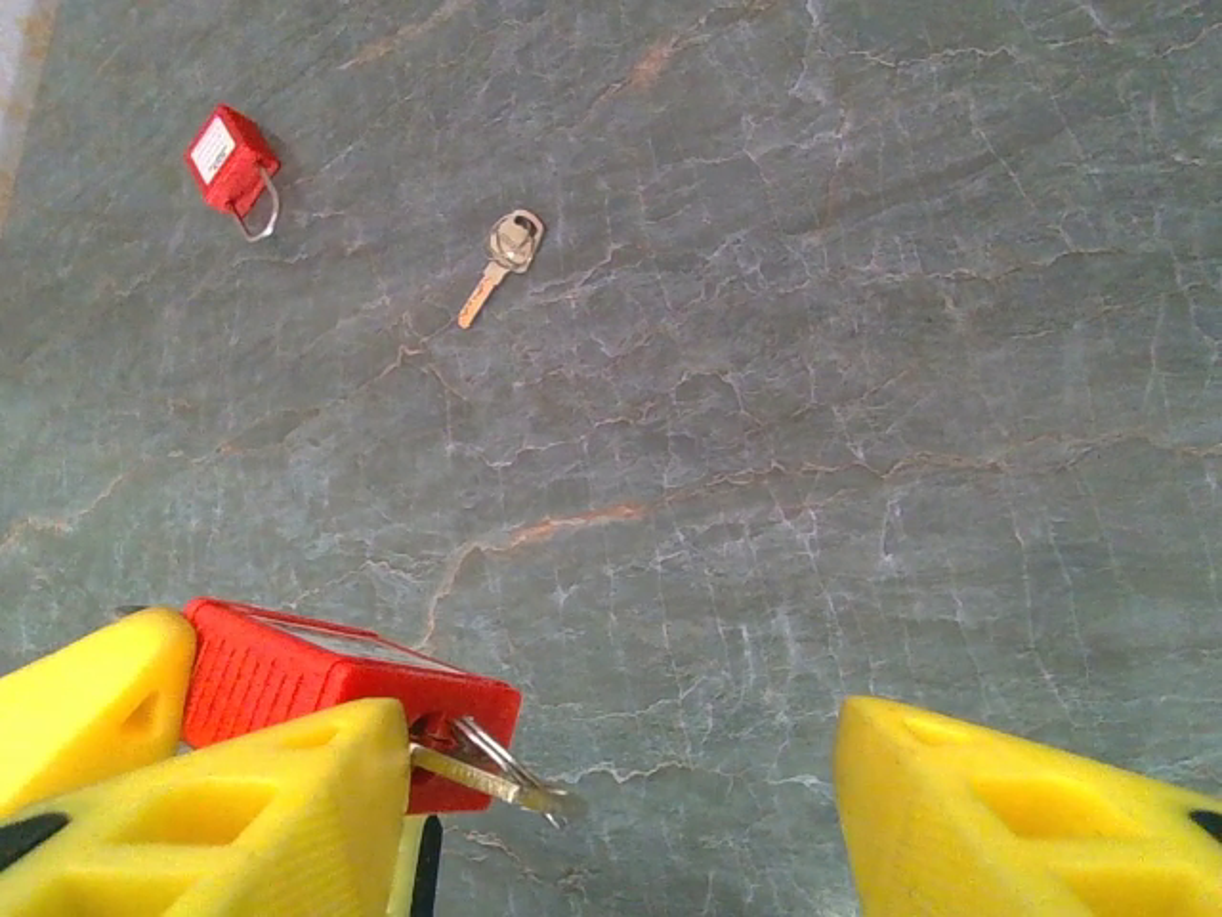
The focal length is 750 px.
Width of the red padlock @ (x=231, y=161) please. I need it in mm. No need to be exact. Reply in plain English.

The red padlock @ (x=231, y=161) measures 42mm across.

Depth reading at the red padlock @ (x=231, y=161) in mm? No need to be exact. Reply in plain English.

The red padlock @ (x=231, y=161) has a depth from the camera of 375mm.

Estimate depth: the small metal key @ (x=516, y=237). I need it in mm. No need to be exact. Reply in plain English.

Seen from the camera, the small metal key @ (x=516, y=237) lies at a depth of 294mm.

